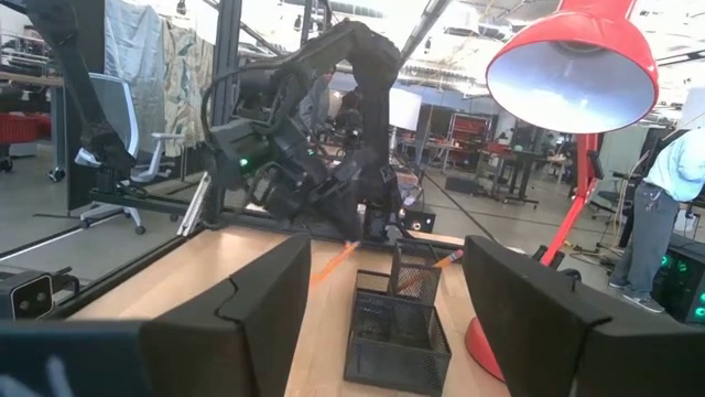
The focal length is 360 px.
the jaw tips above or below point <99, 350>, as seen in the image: above
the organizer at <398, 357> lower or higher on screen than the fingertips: lower
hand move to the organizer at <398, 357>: right by 3.9 centimeters, down by 23.9 centimeters, forward by 19.9 centimeters
